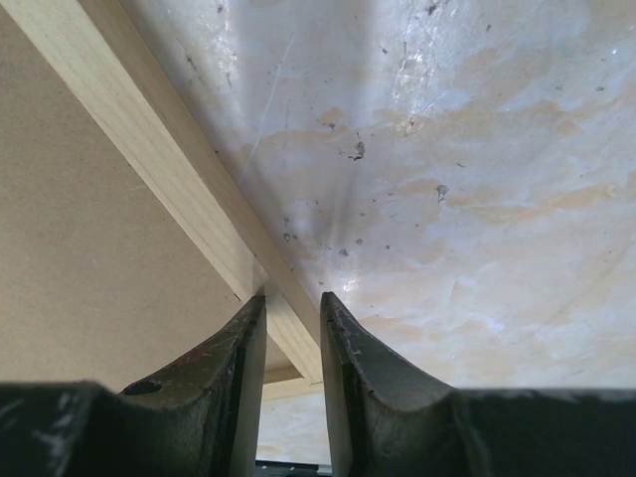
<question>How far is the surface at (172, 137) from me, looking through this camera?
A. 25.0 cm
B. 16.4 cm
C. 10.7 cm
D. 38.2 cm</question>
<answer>C.</answer>
